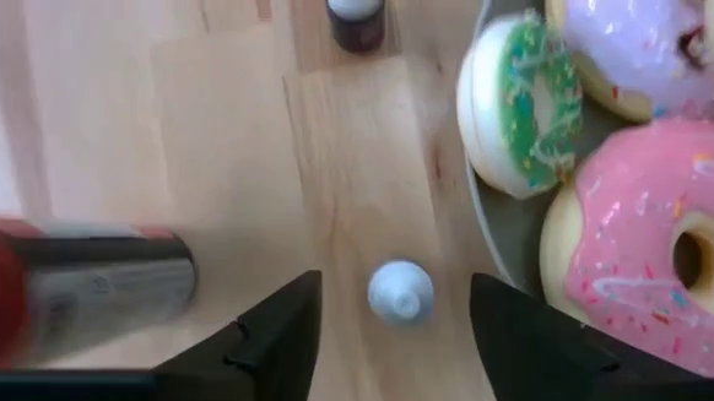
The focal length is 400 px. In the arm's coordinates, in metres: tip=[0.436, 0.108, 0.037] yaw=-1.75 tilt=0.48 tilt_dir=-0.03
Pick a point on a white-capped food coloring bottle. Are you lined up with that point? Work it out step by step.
White-capped food coloring bottle: at (400, 292)
Going straight down, the gripper lands at: (404, 293)
Gap right in the picture ≈ -0.001 m
Gap up in the picture ≈ 0.001 m
Picture right, in the arm's axes = (cos(yaw), sin(yaw)) = (cos(-1.75), sin(-1.75)) = (-0.178, -0.984)
Picture up, in the arm's axes = (-sin(yaw), cos(yaw)) = (0.984, -0.178)
Move = gap right × picture right + gap up × picture up = -0.001 × (-0.178, -0.984) + 0.001 × (0.984, -0.178) = (0.001, 0.001) m
Goal = tip + move = (0.436, 0.108) + (0.001, 0.001) = (0.437, 0.109) m
Distance to move = √(0.001² + 0.001²) = 0.001 m
Lined up (within 0.02 m)? 0.001 < 0.02, so yes
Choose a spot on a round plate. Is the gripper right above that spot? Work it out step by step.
Round plate: at (501, 239)
Going straight down, the gripper lands at: (404, 293)
Gap right in the picture ≈ 0.027 m
Gap up in the picture ≈ 0.015 m
Picture right, in the arm's axes = (cos(yaw), sin(yaw)) = (cos(-1.75), sin(-1.75)) = (-0.178, -0.984)
Picture up, in the arm's axes = (-sin(yaw), cos(yaw)) = (0.984, -0.178)
Move = gap right × picture right + gap up × picture up = 0.027 × (-0.178, -0.984) + 0.015 × (0.984, -0.178) = (0.010, -0.029) m
Goal = tip + move = (0.436, 0.108) + (0.010, -0.029) = (0.446, 0.079) m
Distance to move = √(0.010² + (-0.029)²) = 0.031 m
Lined up (within 0.02 m)? 0.031 ≥ 0.02, so no
